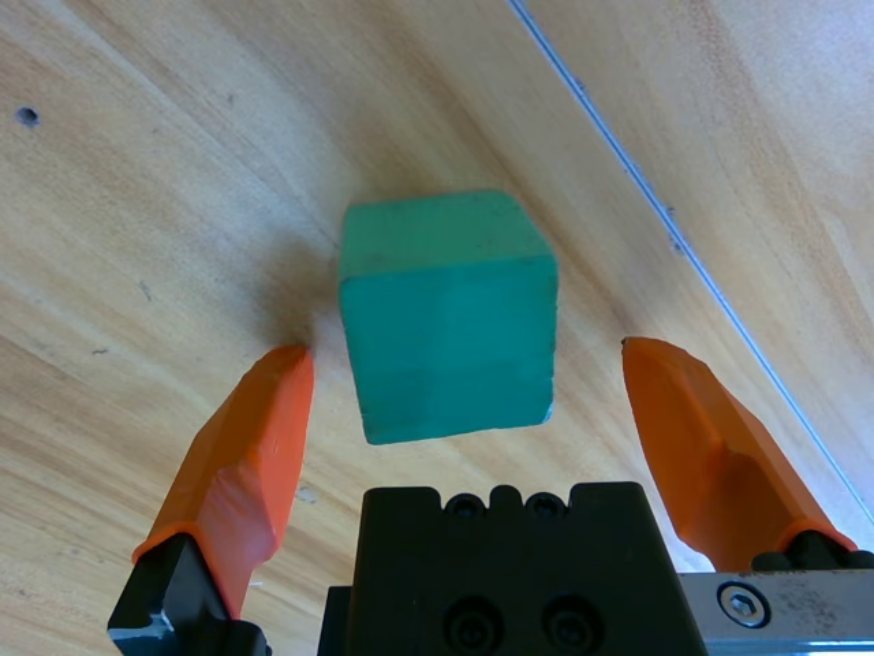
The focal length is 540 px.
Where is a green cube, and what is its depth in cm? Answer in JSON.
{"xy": [451, 276], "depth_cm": 9.7}
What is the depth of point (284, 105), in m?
0.116
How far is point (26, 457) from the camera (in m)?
0.158
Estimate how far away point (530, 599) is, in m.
0.064
